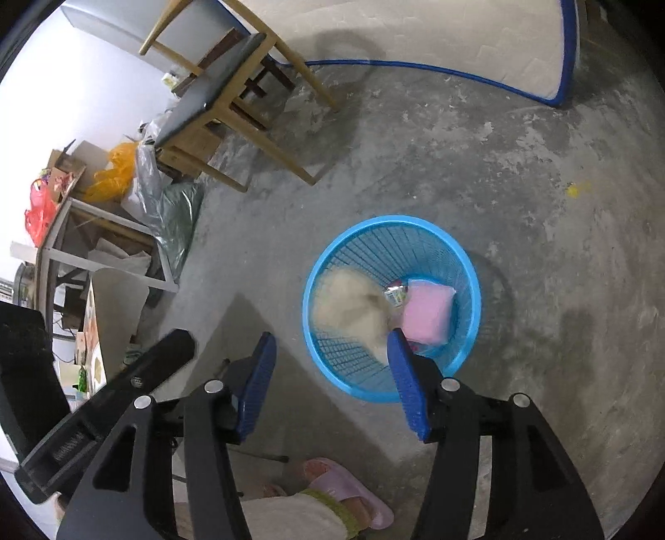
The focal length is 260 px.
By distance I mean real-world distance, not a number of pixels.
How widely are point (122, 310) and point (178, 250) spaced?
0.625m

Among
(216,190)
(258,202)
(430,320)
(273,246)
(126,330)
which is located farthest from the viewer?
(216,190)

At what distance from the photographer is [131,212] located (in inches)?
51.08

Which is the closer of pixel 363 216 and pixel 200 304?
pixel 363 216

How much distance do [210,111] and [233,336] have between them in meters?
0.662

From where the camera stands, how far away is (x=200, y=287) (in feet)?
3.141

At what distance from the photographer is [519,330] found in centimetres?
37.9

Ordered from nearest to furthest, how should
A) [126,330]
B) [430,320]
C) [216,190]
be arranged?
1. [430,320]
2. [126,330]
3. [216,190]

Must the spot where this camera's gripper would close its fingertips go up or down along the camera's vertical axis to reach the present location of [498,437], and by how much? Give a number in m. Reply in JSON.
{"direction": "down", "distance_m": 0.021}

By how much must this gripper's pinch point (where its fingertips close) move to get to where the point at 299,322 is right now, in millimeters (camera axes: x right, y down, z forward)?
(-80, 89, 526)

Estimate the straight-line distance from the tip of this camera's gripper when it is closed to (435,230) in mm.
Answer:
237

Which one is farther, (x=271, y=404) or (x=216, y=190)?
(x=216, y=190)

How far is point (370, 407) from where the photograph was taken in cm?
50.3

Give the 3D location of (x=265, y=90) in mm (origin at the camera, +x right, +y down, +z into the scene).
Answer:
(-357, -1030, 1129)

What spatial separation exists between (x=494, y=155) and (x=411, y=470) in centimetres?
74.0

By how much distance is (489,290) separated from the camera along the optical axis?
43.0cm

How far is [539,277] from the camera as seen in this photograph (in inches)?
14.77

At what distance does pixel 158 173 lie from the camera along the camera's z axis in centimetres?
106.9

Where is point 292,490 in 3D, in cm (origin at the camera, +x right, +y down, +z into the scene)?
(-10.5, 62.1, 53.3)

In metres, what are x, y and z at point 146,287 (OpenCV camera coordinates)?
(-0.501, 0.036, 0.568)

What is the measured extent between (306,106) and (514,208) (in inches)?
34.06

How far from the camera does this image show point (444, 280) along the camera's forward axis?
427mm

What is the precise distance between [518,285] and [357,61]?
100.2 cm

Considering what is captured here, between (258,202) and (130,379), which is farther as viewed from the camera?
(258,202)

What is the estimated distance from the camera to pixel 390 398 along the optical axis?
0.286 meters

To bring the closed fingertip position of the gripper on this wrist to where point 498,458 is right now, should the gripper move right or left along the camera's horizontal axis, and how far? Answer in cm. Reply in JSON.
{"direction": "right", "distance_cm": 5.6}

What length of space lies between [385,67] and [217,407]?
1.074 meters
